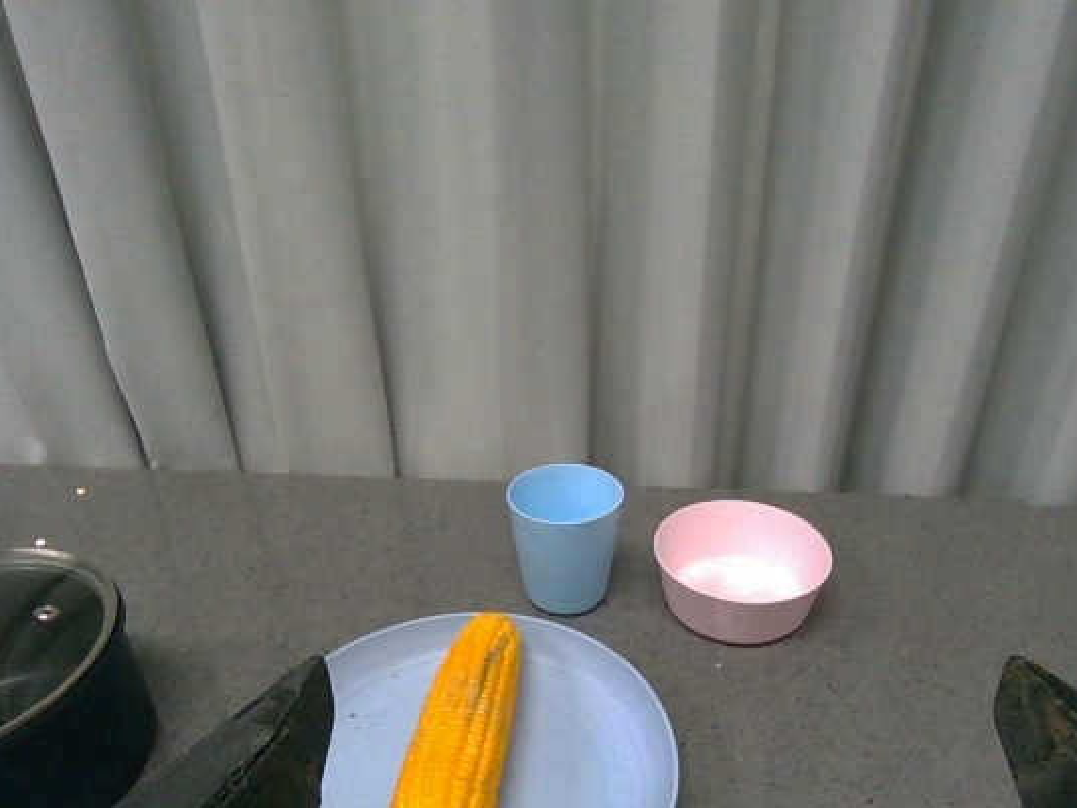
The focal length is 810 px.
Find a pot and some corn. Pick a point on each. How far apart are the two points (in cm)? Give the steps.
Pot: at (43, 707), depth ≈ 36.2 cm
Corn: at (448, 784), depth ≈ 36.9 cm
Difference across the image ≈ 18.7 cm
Depth difference = 36.9 − 36.2 = 0.7 cm
Distance = √(difference across the image² + depth difference²) = √(18.7² + 0.7²) = 18.7 cm
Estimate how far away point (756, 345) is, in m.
0.69
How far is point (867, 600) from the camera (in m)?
0.58
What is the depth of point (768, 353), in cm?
68.9
